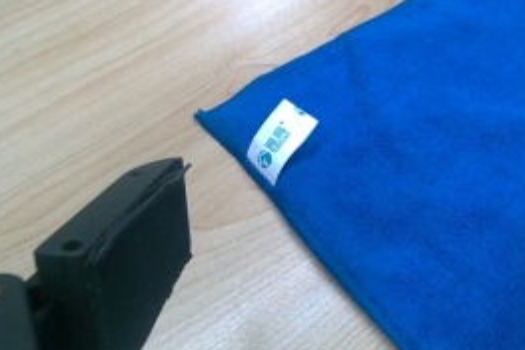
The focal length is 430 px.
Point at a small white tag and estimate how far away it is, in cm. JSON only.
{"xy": [284, 133], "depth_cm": 19.3}
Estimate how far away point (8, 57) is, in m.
0.23
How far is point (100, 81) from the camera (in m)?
0.23
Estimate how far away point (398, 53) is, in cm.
24.3
